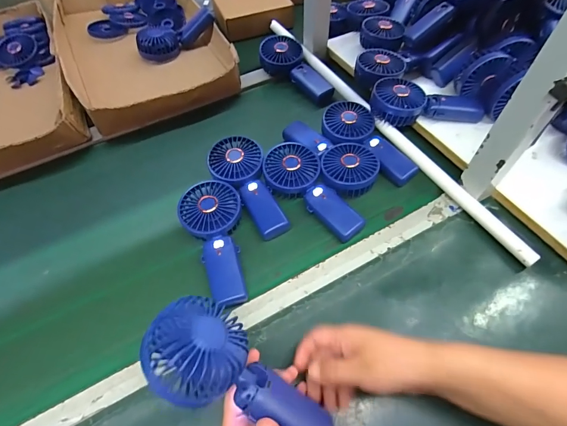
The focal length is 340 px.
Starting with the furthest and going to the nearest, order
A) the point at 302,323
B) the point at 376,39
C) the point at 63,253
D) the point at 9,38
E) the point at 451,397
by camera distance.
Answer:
1. the point at 9,38
2. the point at 376,39
3. the point at 63,253
4. the point at 302,323
5. the point at 451,397

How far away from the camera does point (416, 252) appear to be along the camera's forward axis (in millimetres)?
451

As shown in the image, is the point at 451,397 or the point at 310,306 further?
the point at 310,306

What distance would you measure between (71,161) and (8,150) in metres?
0.085

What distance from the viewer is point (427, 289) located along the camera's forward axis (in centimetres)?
42.5

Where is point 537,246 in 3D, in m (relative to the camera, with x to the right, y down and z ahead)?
(0.343, 0.045, 0.453)

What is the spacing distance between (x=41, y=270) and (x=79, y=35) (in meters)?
0.594

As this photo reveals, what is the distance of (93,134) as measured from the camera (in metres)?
0.615

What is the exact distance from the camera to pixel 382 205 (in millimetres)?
512

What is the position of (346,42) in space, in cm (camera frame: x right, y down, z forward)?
(13.0, -35.2, 69.4)

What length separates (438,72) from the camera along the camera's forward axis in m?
0.587

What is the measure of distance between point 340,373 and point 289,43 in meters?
0.595

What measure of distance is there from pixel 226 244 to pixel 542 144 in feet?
1.668

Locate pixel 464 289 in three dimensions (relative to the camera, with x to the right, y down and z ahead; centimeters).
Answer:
(23.0, 9.7, 42.5)

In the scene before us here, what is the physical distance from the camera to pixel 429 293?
423 mm

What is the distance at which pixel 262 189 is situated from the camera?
1.646 ft

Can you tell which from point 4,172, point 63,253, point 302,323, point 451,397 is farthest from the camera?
point 4,172

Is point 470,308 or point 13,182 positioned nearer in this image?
point 470,308

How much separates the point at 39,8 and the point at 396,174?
2.884 ft

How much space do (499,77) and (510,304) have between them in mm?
347

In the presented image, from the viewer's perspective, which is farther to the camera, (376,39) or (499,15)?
(376,39)

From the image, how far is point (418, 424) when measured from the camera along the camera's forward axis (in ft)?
1.148

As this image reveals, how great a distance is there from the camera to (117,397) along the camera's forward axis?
1.220ft
